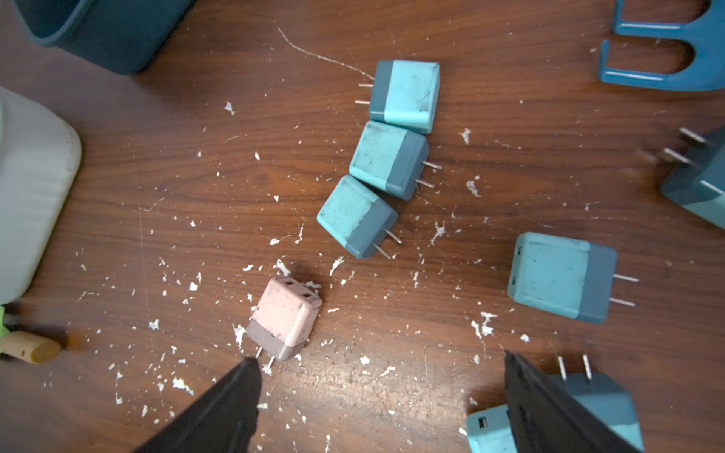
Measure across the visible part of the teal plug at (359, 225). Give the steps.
Actual size ≈ 4.1 cm
Edge pixels: (343, 246), (381, 199)
Size in pixels = √((381 − 343)² + (246 − 199)²) = 60 px
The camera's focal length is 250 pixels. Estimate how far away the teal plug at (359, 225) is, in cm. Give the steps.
Distance from the camera = focal length × actual size / size in pixels = 250 × 4.1 / 60 = 17.1 cm
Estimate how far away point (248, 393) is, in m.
0.087
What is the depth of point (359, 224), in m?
0.178
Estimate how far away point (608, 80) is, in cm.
16.6
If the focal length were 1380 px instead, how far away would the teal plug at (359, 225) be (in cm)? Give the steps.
Distance from the camera = focal length × actual size / size in pixels = 1380 × 4.1 / 60 = 94.3 cm
